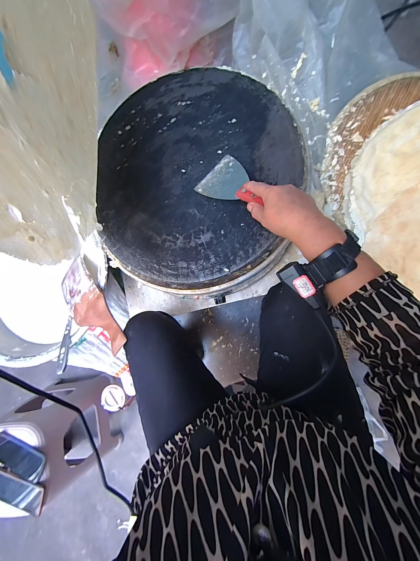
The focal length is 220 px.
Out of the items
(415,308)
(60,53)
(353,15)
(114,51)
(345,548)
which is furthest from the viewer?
(114,51)

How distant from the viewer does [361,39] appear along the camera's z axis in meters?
0.641

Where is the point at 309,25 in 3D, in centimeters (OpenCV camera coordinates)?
(24.8, -63.4, 54.6)

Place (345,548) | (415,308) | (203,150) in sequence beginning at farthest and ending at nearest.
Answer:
(203,150) > (415,308) > (345,548)

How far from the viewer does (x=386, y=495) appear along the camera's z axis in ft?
0.588

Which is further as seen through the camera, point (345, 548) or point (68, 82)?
point (68, 82)

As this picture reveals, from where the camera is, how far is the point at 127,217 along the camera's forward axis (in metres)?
0.495

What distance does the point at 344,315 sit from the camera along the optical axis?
0.277 metres

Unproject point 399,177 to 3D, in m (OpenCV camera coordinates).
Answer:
(0.496, -0.268, 0.573)

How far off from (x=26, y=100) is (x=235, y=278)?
1.371ft

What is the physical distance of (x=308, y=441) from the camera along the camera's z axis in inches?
9.00

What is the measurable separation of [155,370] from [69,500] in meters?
1.012

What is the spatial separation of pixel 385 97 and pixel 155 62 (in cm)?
74.7

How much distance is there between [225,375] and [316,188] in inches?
28.14

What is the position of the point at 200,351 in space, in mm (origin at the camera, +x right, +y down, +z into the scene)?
(-40, 286, 885)

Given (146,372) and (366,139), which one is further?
(366,139)

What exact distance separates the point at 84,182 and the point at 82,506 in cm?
129.1

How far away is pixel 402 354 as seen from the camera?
23.2cm

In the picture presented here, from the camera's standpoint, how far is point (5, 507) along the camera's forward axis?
0.627 m

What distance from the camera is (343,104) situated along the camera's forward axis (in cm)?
63.1

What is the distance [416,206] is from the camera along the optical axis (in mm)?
539

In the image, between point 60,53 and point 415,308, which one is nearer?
point 415,308

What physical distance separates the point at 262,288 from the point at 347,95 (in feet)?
2.000
